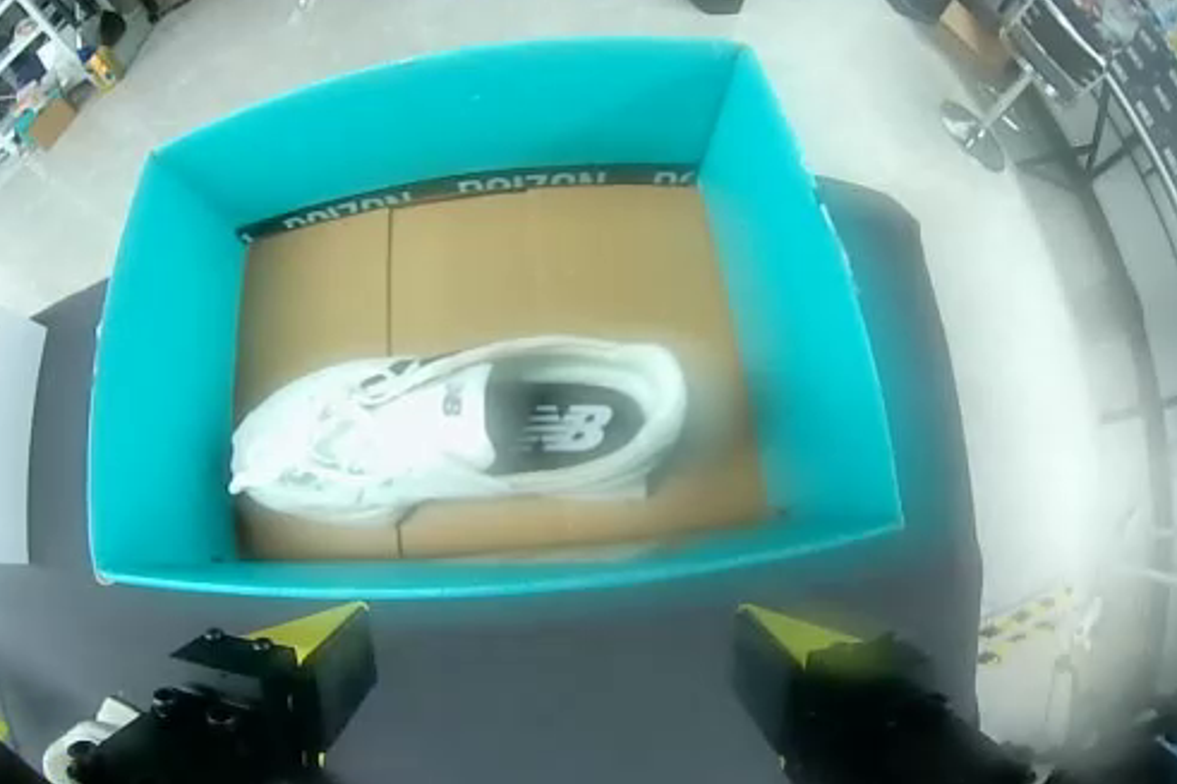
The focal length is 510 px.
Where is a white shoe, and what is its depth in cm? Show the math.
Pixel: (365, 442)
Endpoints: (448, 355), (464, 498)
Size in pixels = √((464 - 448)² + (498 - 355)²) = 144 px
Actual size ≈ 7.2 cm
Distance from the camera = focal length · actual size / size in pixels = 510 · 7.2 / 144 = 25.5 cm
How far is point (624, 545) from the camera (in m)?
0.312
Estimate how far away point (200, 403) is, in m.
0.297
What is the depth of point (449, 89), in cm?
25.3
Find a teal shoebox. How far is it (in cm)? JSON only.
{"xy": [540, 111], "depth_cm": 28.2}
